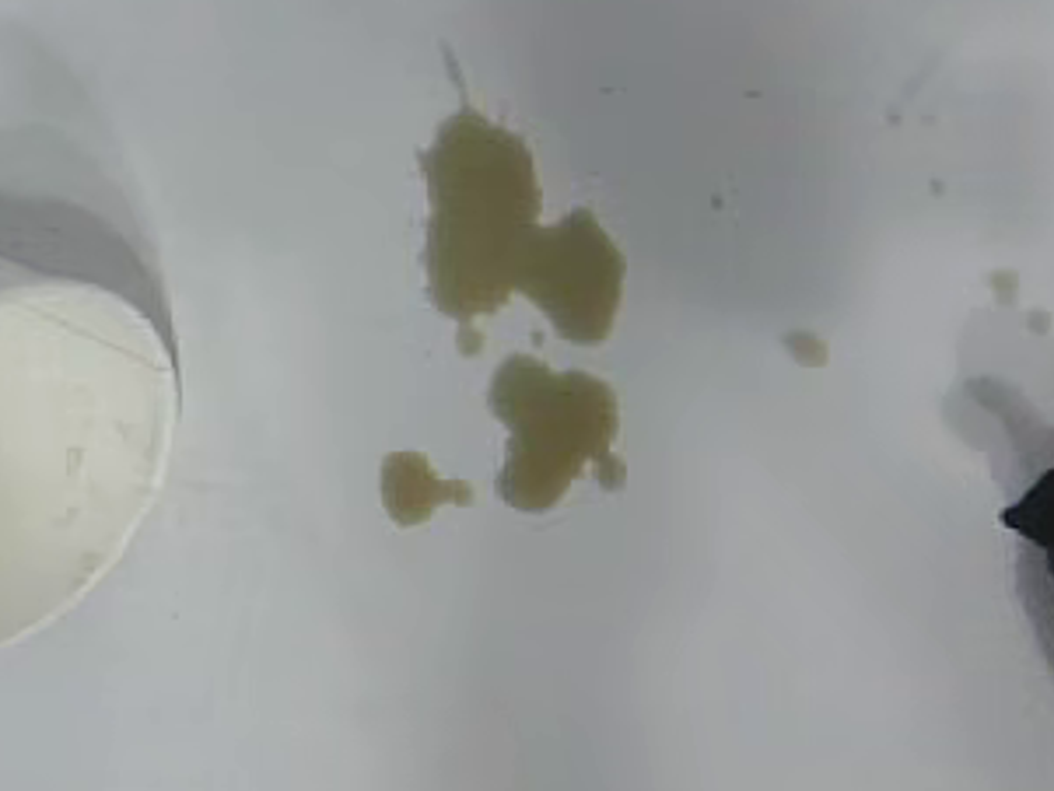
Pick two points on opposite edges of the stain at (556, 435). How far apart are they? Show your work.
Physical span ≈ 2.6 cm
Opposite edges: (548, 366), (563, 494)
Apparent span = √((563 − 548)² + (494 − 366)²) = 129 px
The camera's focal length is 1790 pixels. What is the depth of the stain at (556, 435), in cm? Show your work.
Distance from the camera = focal length × physical span ÷ apparent span = 1790 × 2.6 ÷ 129 = 36.1 cm
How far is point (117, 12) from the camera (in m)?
0.379
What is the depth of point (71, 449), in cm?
41.1
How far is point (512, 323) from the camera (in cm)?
35.3
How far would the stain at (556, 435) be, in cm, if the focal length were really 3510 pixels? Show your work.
Distance from the camera = focal length × physical span ÷ apparent span = 3510 × 2.6 ÷ 129 = 70.7 cm
